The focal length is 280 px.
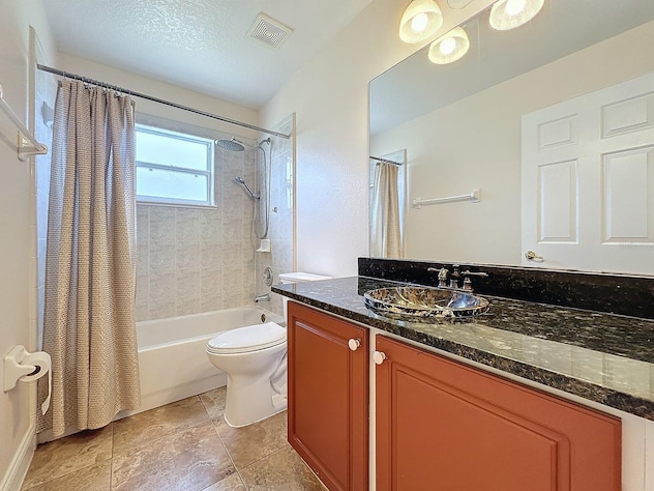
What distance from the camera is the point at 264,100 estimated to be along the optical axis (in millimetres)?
2679

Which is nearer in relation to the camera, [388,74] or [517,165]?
[517,165]

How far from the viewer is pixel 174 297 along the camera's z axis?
243 cm

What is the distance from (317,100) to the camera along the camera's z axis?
2.02 metres

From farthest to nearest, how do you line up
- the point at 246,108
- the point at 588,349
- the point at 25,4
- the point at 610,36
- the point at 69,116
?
the point at 246,108 > the point at 69,116 > the point at 25,4 > the point at 610,36 > the point at 588,349

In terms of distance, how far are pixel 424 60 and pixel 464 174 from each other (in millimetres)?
618

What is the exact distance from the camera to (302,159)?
2.19 meters

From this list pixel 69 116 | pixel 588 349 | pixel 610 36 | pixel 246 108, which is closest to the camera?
pixel 588 349

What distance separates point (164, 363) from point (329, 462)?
1345 mm

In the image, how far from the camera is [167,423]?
1.65 m

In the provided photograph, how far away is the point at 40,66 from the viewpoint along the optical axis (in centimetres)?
146

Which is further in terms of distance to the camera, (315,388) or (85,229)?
(85,229)

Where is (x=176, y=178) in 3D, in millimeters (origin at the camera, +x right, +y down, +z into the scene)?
(-1384, -614, 2535)

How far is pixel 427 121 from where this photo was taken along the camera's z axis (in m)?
1.38

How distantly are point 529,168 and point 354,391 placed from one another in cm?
102

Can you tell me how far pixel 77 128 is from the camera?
1567 millimetres

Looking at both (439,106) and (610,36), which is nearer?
(610,36)

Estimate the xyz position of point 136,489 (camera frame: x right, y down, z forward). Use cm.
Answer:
(-83, 106, 120)

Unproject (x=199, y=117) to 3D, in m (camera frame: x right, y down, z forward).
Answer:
(-1.18, -1.18, 2.54)

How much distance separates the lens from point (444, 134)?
4.31ft

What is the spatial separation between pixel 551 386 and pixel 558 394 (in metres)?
0.04

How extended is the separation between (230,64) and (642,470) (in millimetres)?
2704

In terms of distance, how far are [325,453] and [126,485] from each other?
0.93 m
